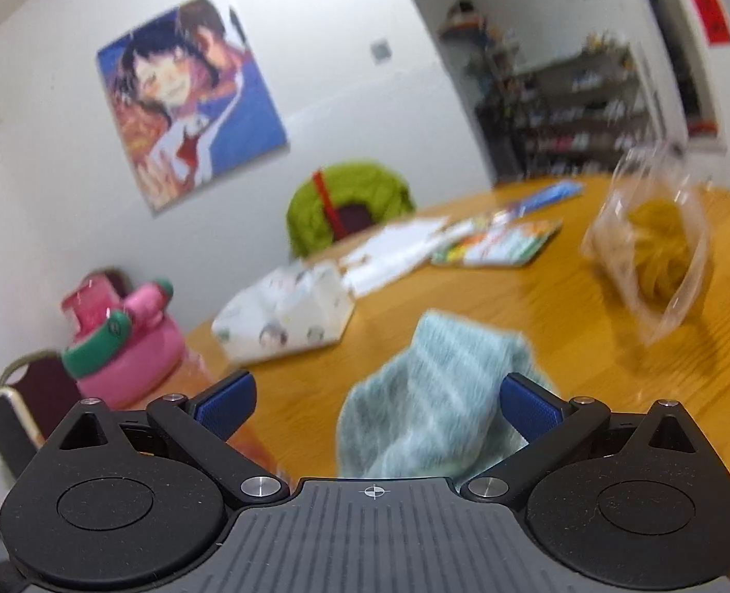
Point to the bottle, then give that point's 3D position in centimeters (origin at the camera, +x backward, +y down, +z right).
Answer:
(128, 344), at (-16.4, 2.4, -11.7)

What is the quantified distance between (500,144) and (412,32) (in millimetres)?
2253

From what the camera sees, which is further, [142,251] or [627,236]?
[142,251]

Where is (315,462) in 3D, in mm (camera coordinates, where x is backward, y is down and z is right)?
(-285, 132, -40)

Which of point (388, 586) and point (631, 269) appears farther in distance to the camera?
point (631, 269)

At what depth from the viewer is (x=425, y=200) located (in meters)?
1.757

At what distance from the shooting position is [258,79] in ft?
4.785

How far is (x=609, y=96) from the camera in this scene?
6.809ft

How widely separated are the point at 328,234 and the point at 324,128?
1.629ft

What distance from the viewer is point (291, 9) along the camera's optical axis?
54.59 inches

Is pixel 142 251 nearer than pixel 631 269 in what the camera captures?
No

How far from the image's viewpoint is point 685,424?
65 millimetres

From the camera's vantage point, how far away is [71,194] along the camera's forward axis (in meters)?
1.402

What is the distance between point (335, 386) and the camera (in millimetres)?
378

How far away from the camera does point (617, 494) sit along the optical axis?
0.050 meters

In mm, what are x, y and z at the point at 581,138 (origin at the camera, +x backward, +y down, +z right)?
(-2595, -1286, 1754)

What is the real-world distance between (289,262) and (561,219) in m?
1.352

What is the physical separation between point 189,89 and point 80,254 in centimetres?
93.2

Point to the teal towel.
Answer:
(438, 391)
